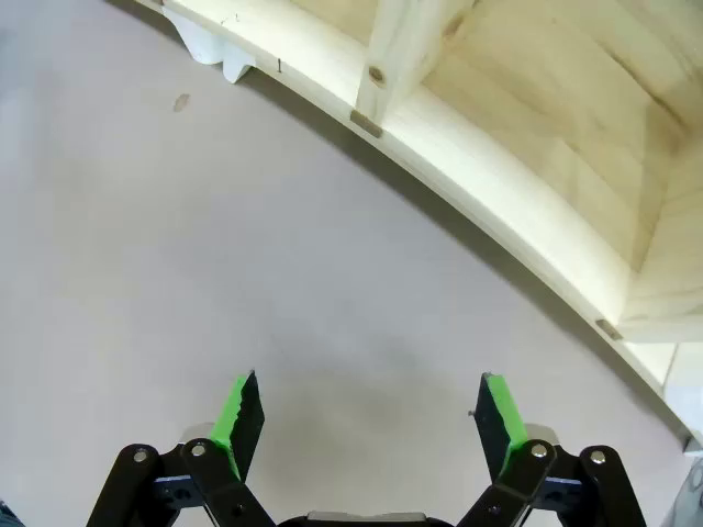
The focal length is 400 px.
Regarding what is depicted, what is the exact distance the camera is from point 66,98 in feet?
0.832

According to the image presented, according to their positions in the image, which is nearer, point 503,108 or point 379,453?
point 503,108

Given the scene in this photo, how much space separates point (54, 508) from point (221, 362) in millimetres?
196

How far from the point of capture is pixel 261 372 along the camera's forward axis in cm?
24.3

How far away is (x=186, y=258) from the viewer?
248 mm

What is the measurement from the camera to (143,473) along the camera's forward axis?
80 millimetres

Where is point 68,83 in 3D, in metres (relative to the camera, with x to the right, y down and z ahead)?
(-0.249, -0.165, 0.255)

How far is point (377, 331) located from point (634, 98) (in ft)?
0.875

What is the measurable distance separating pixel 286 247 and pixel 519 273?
16.7cm

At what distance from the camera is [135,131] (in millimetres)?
257

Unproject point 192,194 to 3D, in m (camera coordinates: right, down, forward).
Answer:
(-0.110, -0.053, 0.255)

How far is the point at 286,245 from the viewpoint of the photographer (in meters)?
0.257

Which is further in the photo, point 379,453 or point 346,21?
point 379,453

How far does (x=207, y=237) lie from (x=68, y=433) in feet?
0.587

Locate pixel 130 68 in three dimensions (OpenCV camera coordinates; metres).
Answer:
(-0.185, -0.170, 0.264)

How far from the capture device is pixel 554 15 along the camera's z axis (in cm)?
23.1

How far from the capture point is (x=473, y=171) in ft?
0.674

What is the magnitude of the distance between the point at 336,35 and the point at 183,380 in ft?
0.776

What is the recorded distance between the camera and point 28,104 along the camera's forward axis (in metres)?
0.248

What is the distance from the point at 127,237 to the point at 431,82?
8.74 inches
